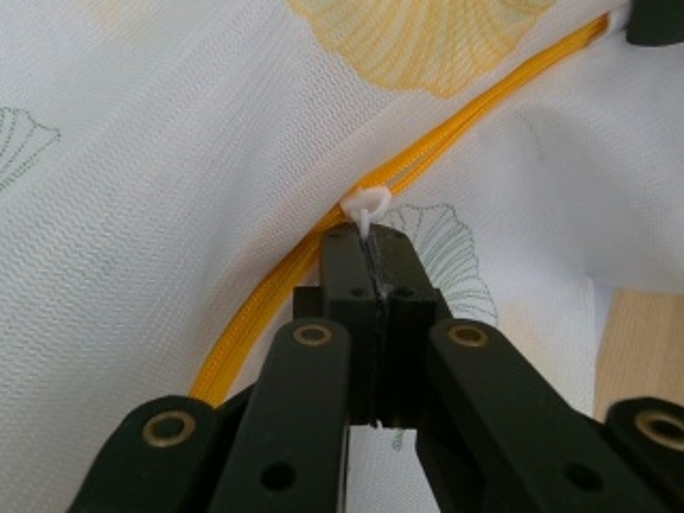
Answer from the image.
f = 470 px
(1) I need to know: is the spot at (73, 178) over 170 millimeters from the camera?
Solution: No.
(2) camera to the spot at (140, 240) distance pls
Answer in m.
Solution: Somewhere near 0.085 meters.
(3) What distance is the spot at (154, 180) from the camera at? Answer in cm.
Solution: About 8.7 centimeters.
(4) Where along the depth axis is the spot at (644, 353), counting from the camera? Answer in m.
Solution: The camera is 0.195 meters from the spot at (644, 353).
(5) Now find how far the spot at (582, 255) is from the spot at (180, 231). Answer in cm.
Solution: Around 16.0 centimeters, point to point.
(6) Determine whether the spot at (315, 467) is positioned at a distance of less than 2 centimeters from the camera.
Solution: No.
